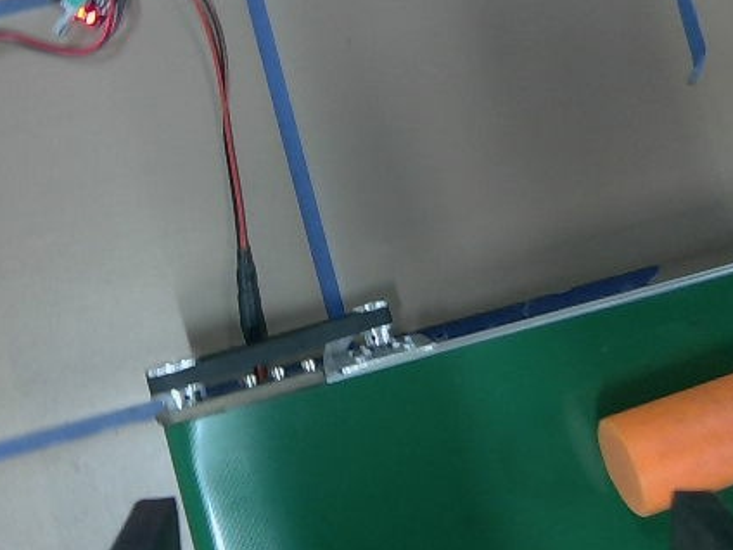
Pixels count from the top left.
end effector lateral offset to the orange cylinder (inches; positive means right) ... 6.1
